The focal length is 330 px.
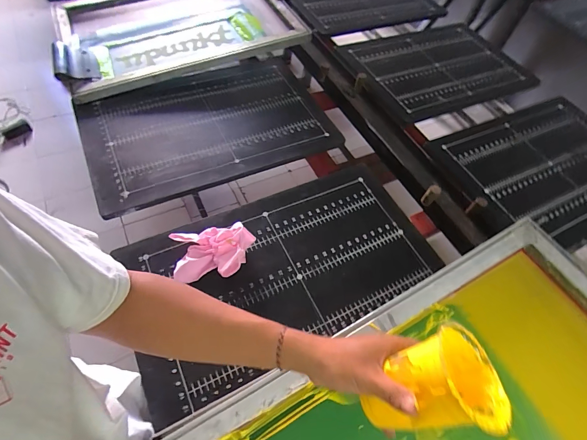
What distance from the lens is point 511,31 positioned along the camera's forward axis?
164.2 cm

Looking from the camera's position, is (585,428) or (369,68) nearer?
(585,428)

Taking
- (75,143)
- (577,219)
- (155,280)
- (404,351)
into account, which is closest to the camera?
(404,351)

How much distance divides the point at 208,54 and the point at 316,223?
2.025 feet

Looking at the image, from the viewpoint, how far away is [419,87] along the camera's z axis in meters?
0.98

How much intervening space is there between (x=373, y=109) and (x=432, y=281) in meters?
0.55

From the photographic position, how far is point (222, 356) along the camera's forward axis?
368 millimetres

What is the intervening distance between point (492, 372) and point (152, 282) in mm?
364

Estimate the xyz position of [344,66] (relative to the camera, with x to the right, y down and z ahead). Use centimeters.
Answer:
(15.8, -47.6, 101.9)

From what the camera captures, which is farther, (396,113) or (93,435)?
(396,113)

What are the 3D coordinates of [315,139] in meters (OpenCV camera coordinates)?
(0.055, -0.203, 0.821)

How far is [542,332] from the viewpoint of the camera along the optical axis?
0.57 metres

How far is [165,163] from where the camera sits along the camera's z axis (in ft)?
2.46

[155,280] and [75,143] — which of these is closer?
[155,280]

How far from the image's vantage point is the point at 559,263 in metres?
0.52

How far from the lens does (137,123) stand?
2.675 ft

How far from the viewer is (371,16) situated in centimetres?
107.1

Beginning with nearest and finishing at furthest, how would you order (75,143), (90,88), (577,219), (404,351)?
(404,351)
(577,219)
(90,88)
(75,143)

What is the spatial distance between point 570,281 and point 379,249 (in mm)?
306

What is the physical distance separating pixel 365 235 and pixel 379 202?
0.10m

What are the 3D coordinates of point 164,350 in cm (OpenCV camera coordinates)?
(-14.6, 14.7, 37.1)

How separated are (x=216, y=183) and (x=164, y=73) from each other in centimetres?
35.0

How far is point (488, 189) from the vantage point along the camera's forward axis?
0.77 m
